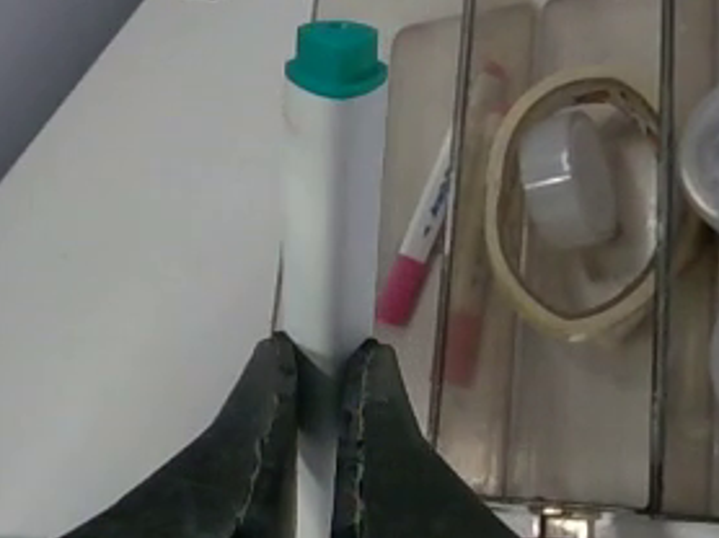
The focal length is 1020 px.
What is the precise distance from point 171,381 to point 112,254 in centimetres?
9.3

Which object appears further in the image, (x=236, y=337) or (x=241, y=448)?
(x=236, y=337)

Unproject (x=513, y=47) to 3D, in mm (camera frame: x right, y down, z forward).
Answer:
(68, -98, 447)

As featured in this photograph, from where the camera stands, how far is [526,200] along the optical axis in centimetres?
37.4

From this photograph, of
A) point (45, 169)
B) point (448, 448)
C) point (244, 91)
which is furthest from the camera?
point (45, 169)

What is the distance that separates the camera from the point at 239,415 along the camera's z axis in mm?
111

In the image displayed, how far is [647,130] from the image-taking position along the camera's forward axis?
0.39 m

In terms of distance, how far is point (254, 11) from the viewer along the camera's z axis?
1.815ft

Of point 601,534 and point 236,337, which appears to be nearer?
point 601,534

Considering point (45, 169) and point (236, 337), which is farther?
point (45, 169)

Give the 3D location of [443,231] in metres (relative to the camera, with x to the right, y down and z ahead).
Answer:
(0.037, -0.017, 0.446)

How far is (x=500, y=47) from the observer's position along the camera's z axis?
17.75 inches

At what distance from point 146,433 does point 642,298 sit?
26.8cm

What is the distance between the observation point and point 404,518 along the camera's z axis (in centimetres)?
8.3

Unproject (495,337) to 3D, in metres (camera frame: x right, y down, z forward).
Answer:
(0.055, 0.028, 0.417)

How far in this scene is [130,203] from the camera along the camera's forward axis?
0.57 meters

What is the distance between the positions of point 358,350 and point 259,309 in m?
0.36

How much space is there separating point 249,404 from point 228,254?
0.41 m

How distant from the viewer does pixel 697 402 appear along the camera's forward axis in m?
0.37

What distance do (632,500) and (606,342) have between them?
0.06 metres

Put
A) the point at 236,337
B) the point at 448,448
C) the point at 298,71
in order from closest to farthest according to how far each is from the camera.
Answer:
the point at 298,71, the point at 448,448, the point at 236,337

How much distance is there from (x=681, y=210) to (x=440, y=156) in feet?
0.42

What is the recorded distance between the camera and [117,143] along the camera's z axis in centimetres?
58.9
